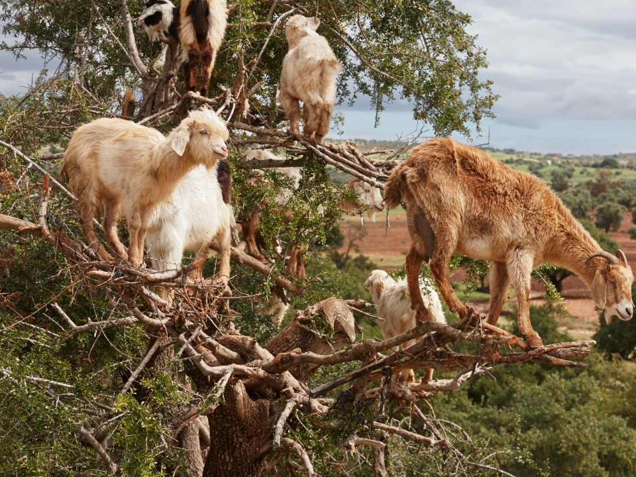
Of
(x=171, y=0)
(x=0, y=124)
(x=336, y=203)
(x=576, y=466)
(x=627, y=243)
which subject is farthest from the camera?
(x=627, y=243)

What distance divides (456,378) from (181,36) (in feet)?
13.9

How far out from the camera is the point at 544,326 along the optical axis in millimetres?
25714

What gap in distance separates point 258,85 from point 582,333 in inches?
1150

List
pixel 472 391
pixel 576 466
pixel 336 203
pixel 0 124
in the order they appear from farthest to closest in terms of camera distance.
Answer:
1. pixel 472 391
2. pixel 576 466
3. pixel 336 203
4. pixel 0 124

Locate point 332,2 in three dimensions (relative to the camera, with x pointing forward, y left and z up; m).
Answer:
(9.57, -0.17, 2.75)

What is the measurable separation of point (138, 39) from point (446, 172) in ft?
21.4

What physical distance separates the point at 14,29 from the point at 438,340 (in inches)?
320

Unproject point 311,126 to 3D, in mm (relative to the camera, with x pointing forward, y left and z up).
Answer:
(8458, 63, 1146)

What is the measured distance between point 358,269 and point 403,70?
22579mm

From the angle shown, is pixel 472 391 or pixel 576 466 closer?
pixel 576 466

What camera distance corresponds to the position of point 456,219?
5450 millimetres

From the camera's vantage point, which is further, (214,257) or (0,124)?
(214,257)

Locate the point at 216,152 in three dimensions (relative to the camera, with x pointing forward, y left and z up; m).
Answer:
(5.85, 0.71, 0.61)

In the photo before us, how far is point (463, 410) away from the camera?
1964cm

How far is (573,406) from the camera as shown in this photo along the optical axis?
18.7m

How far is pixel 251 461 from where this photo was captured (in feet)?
23.1

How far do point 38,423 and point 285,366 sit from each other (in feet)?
6.11

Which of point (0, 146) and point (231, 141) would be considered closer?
point (0, 146)

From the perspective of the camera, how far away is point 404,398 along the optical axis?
296 inches

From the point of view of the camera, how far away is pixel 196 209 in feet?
21.9

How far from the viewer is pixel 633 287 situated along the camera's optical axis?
31.9m

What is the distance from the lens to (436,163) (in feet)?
18.1
